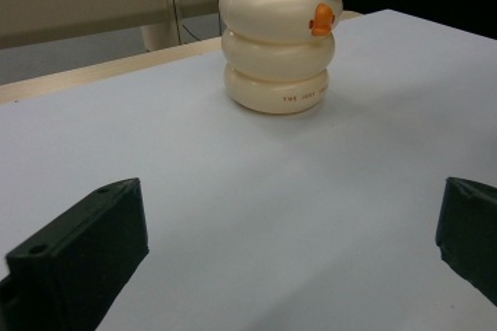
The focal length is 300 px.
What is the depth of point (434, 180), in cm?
22.8
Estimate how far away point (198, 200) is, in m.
0.204
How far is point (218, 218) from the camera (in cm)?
19.4
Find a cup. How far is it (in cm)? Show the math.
Pixel: (278, 63)
Opposite edges: (226, 57), (332, 57)
Size in pixels = 332 - 226 = 106 px
Physical size ~ 9.4 cm
Depth = focal length * physical size / size in pixels = 300 * 9.4 / 106 = 26.6 cm
